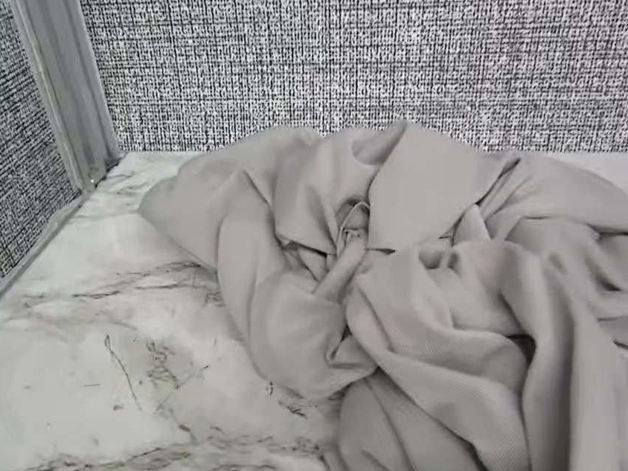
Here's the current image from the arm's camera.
distance from the surface at (561,36) to the surface at (597,94) in centimetres?
That's roughly 6.2 cm.

Who's farther from the camera here, the surface at (201,400) or the surface at (115,67)?
The surface at (115,67), by depth.

Note to self: check how much farther the surface at (527,99) is from the camera than the surface at (582,332). Use centimetres.
About 30.4 cm further away.

Give the depth of the surface at (597,94) relative to the camera. Use centimetres.
It's roughly 47.6 cm from the lens.

Depth of the surface at (78,237) from the viewer in centimetres?
Approximately 37.2 cm.

